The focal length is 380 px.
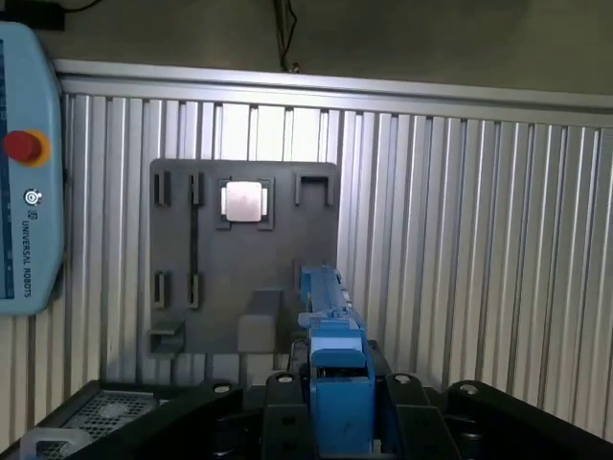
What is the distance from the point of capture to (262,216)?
0.406 m

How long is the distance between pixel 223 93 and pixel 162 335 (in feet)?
0.892

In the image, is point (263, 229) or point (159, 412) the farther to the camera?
point (263, 229)

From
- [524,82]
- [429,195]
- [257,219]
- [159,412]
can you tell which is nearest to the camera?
[159,412]

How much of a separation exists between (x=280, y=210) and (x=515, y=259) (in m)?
0.279

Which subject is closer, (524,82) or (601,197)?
(601,197)

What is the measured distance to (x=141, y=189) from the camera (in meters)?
0.417

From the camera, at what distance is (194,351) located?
16.64 inches

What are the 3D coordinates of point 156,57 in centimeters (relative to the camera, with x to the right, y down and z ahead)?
(-48.2, -57.2, 120.5)

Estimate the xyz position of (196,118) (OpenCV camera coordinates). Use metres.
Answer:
(-0.120, -0.128, 0.413)

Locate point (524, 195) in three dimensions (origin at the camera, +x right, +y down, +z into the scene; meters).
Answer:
(0.256, -0.046, 0.438)

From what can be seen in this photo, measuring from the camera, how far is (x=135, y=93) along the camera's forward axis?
408 mm

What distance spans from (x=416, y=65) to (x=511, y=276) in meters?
1.016

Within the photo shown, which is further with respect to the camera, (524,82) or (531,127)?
(524,82)

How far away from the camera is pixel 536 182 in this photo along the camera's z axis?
43.4 centimetres

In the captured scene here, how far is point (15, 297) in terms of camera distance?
1.269ft

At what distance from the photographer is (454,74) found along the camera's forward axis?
1249mm

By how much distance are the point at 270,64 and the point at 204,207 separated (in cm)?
96.8

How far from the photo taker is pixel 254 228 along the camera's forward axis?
0.417 metres

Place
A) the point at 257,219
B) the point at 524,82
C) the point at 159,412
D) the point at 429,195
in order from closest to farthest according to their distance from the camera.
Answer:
the point at 159,412 < the point at 257,219 < the point at 429,195 < the point at 524,82

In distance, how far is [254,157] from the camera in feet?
1.375

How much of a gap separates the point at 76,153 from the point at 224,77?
18.3 centimetres

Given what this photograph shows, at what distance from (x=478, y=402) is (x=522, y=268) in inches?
15.92
